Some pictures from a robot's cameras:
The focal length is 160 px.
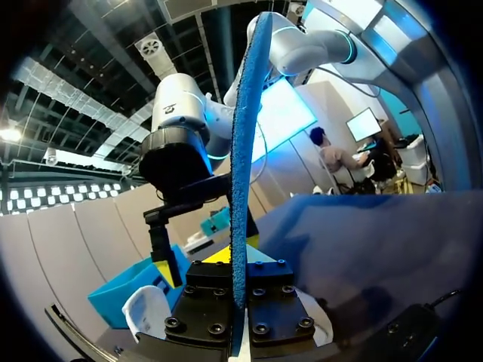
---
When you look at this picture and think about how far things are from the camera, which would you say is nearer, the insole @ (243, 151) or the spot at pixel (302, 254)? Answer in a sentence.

Between the spot at pixel (302, 254) and the insole @ (243, 151), the nearer to the camera turns out to be the insole @ (243, 151).

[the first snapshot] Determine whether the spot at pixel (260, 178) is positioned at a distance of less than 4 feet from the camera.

nope

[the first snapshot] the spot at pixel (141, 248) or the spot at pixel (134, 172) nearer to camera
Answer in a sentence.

Depth-wise, of the spot at pixel (141, 248) and the spot at pixel (134, 172), the nearer is the spot at pixel (141, 248).

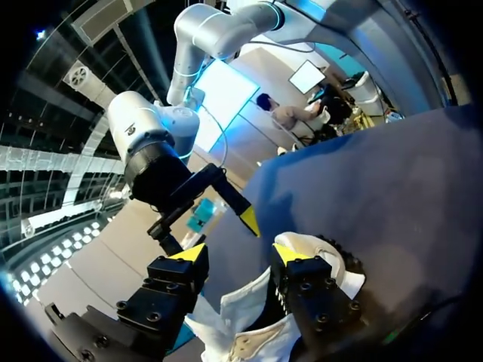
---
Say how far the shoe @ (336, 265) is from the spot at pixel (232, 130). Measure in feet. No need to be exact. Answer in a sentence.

In the real scene, the shoe @ (336, 265) and the spot at pixel (232, 130) are separated by 7 feet, point to point.

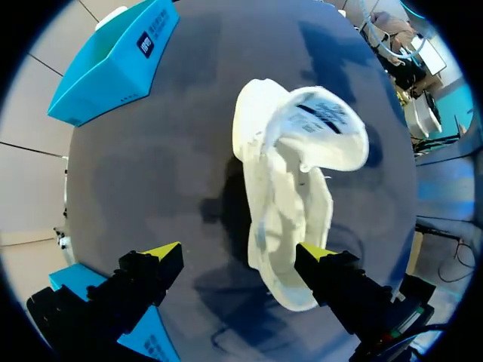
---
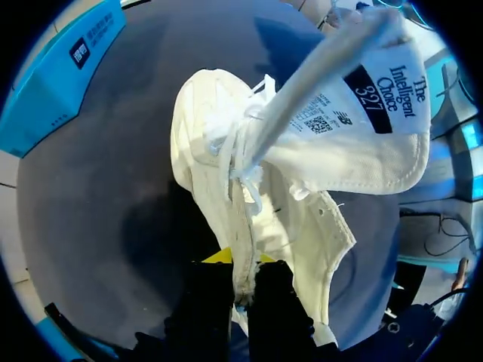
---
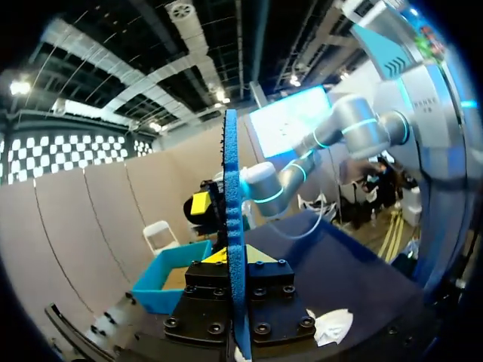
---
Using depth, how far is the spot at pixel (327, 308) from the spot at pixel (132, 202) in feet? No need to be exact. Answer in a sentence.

The spot at pixel (132, 202) lies at a distance from the spot at pixel (327, 308) of about 8 feet.

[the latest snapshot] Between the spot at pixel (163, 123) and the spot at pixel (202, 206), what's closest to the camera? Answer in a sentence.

Between the spot at pixel (163, 123) and the spot at pixel (202, 206), the one closer to the camera is the spot at pixel (202, 206).

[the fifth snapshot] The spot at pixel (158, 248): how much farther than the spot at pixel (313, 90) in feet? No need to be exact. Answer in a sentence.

Relative to the camera, the spot at pixel (158, 248) is deeper than the spot at pixel (313, 90) by 2 feet.

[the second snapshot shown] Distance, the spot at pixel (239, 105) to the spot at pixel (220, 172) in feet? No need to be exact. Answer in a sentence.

The direct distance between the spot at pixel (239, 105) and the spot at pixel (220, 172) works out to 6 feet.

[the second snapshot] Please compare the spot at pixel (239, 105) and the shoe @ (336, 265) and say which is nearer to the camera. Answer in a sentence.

Of the spot at pixel (239, 105) and the shoe @ (336, 265), the one in front from the camera's view is the shoe @ (336, 265).

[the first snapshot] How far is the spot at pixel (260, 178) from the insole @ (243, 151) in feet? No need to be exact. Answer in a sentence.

A straight line from the spot at pixel (260, 178) to the insole @ (243, 151) would be 7 feet long.

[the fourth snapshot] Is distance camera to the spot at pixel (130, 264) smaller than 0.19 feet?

nope

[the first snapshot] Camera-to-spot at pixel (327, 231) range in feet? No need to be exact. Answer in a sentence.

The distance from the camera to the spot at pixel (327, 231) is 1 foot.

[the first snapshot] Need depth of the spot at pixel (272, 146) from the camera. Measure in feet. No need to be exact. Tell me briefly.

The spot at pixel (272, 146) sits 6 feet from the camera.

